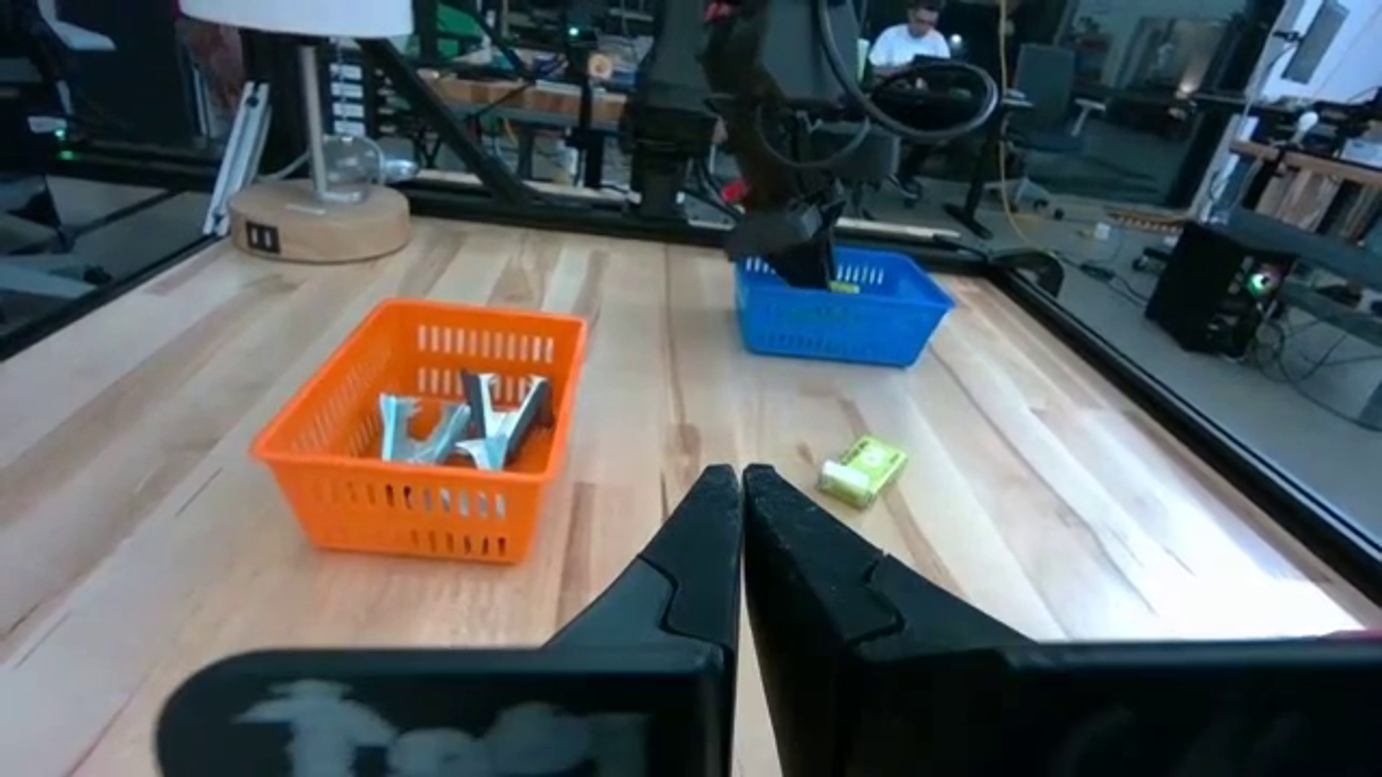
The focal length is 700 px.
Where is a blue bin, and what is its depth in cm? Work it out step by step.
Position in the image: (871, 326)
Opposite edges: (737, 294), (945, 313)
Apparent size = sqrt((945 - 737)^2 + (313 - 294)^2) = 209 px
Physical size ≈ 14.6 cm
Depth = focal length * physical size / apparent size = 700 * 14.6 / 209 = 48.9 cm
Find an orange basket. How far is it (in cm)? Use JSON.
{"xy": [376, 506], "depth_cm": 28.0}
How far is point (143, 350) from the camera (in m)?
0.409
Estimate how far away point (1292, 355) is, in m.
3.025
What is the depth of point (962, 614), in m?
0.064
